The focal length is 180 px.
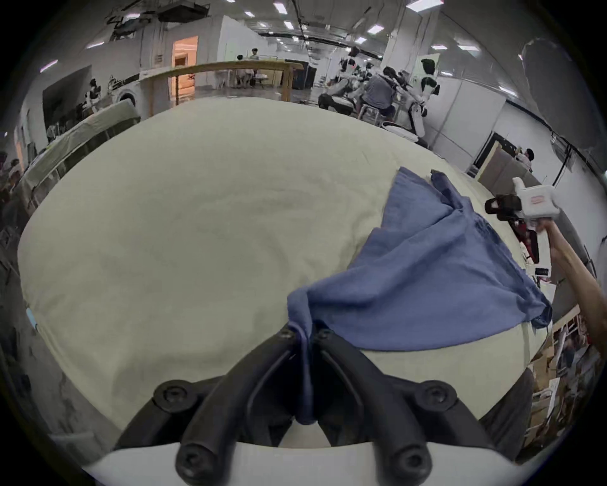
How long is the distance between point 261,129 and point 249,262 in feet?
1.236

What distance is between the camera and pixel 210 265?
0.138m

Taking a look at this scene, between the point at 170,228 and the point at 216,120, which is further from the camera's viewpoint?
the point at 216,120

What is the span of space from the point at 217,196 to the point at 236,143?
0.183 metres

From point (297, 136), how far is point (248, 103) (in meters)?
0.488

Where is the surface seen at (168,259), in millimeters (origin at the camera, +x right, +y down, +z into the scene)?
(-122, 14, 131)

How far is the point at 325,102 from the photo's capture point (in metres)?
2.718

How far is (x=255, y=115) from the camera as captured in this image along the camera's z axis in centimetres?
47.8

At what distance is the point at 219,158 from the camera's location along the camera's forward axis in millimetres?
254

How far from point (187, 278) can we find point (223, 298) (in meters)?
0.036

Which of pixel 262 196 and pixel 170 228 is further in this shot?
pixel 262 196

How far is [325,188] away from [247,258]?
0.498 feet

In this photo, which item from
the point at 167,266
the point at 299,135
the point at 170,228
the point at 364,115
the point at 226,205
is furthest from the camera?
the point at 364,115

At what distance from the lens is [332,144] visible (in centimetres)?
37.6

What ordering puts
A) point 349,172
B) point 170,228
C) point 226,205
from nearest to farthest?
point 170,228 → point 226,205 → point 349,172

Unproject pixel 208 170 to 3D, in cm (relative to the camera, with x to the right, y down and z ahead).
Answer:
(-14.1, -10.8, 22.7)

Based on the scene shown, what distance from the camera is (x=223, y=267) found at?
5.52 inches

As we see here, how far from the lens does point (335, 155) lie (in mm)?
333

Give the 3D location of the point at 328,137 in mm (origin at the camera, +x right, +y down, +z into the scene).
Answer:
(65, -274, 412)

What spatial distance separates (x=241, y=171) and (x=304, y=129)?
29.2 centimetres

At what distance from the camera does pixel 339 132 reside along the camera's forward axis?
470mm

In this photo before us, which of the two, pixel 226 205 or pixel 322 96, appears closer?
pixel 226 205

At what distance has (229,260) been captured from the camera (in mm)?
146
